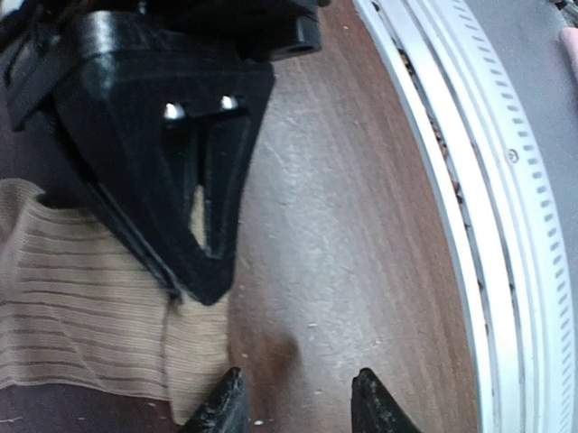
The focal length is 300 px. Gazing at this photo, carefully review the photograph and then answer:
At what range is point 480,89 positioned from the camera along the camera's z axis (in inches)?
6.95

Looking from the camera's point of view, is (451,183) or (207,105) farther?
(451,183)

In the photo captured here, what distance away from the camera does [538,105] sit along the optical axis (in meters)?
0.20

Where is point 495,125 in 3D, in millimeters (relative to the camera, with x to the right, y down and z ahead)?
(139, -70, 174)

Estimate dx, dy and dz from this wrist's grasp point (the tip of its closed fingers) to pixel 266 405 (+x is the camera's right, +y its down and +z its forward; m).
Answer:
(-0.014, 0.024, 0.021)

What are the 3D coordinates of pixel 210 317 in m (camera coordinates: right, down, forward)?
(-0.033, 0.035, 0.109)

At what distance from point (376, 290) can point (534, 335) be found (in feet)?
0.46

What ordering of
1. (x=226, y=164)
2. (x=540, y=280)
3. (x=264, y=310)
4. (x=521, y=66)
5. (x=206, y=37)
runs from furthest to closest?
(x=521, y=66) > (x=540, y=280) > (x=264, y=310) > (x=226, y=164) > (x=206, y=37)

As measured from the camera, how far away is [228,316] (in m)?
0.12

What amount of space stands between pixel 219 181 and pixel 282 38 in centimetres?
4.7

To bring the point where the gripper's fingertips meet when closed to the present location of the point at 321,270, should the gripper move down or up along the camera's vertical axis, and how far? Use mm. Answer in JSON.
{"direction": "up", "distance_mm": 34}

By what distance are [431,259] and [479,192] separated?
2.29 inches

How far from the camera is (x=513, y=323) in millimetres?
156

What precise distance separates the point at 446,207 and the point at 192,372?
0.487 feet

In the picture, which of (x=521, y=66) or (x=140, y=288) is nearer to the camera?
(x=140, y=288)

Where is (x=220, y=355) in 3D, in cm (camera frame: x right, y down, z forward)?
(-3.0, 5.2, 11.0)

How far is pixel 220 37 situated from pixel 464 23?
0.777 ft

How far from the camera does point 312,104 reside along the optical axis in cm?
14.1

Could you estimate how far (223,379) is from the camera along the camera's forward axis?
82 mm

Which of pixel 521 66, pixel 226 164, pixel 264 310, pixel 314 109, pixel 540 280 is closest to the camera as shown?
pixel 226 164

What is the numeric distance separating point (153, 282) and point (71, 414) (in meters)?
0.08

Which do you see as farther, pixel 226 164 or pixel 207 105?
pixel 226 164

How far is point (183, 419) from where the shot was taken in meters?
0.10

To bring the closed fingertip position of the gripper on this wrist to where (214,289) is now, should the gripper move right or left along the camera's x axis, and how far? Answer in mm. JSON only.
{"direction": "left", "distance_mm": 28}

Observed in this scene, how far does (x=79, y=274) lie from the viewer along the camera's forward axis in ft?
0.33

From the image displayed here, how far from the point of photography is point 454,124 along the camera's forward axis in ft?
0.54

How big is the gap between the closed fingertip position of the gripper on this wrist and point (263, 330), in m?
0.03
